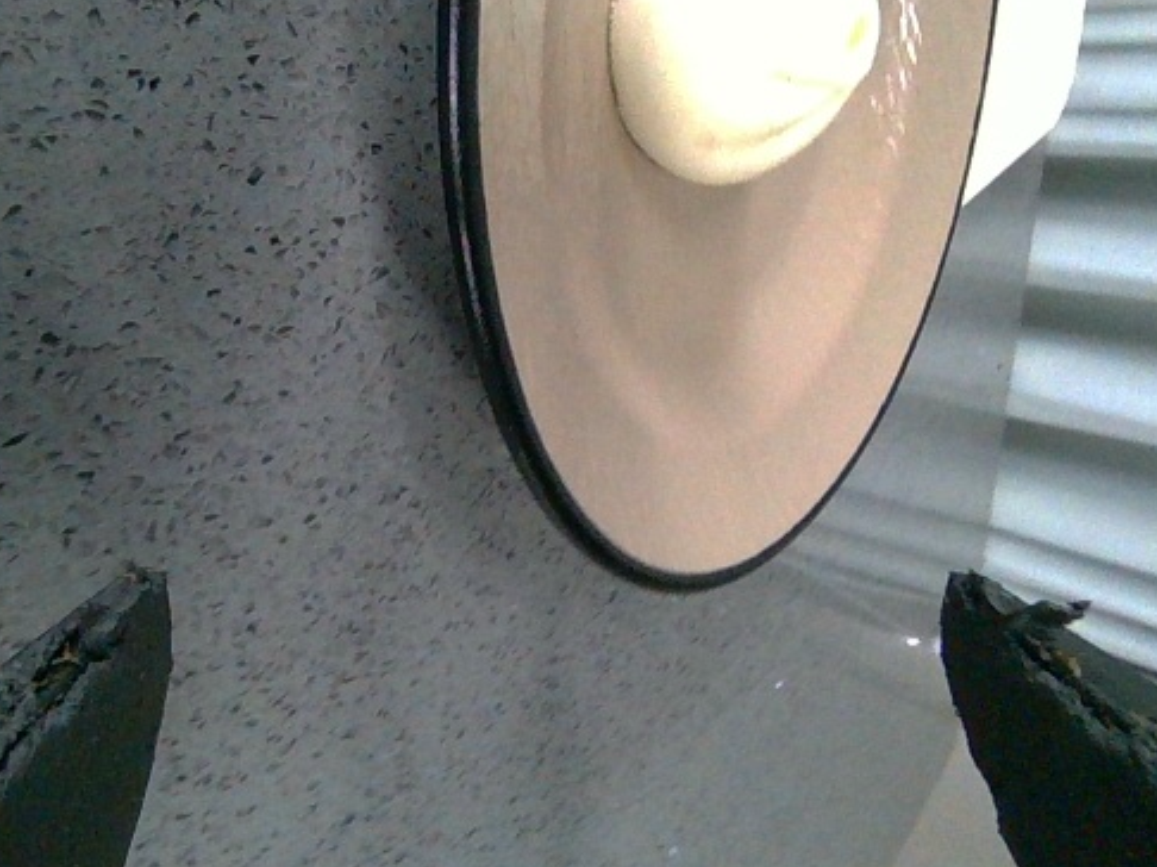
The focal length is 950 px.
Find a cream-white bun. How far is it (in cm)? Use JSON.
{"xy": [746, 17], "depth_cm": 16.0}
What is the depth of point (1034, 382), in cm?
62.6
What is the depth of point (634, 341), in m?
0.20
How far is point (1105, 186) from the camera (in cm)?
57.3
